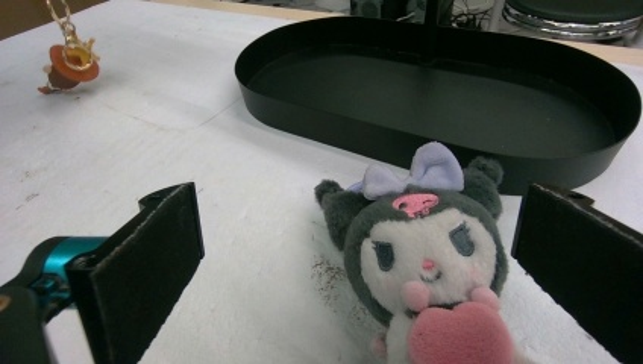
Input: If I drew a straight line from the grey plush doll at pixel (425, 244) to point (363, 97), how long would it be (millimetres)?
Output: Looks like 186 mm.
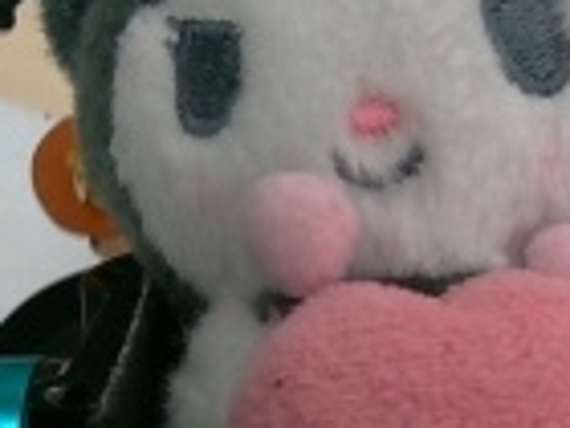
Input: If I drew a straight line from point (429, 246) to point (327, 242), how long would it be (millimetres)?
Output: Looks like 8 mm.
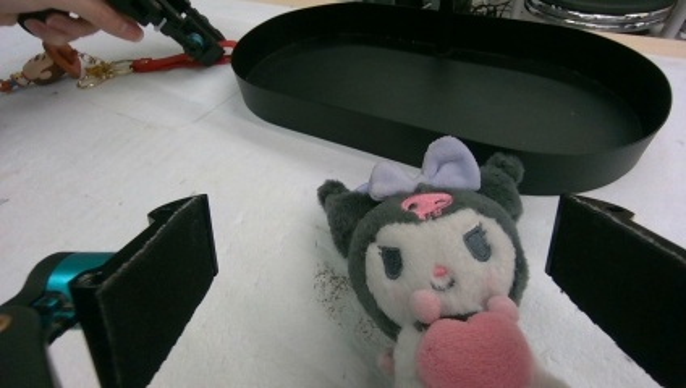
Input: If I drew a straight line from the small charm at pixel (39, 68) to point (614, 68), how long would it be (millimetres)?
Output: Looks like 469 mm.
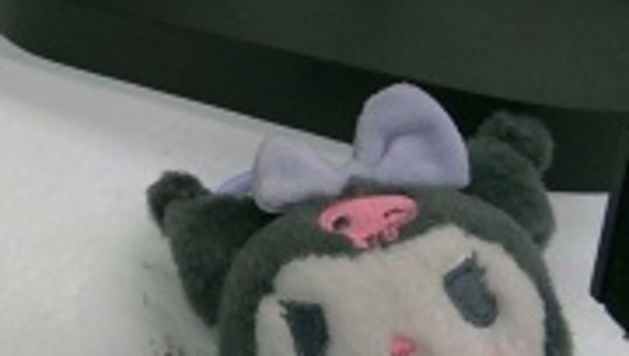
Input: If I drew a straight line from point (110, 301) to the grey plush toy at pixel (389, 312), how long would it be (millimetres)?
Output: Looks like 87 mm.
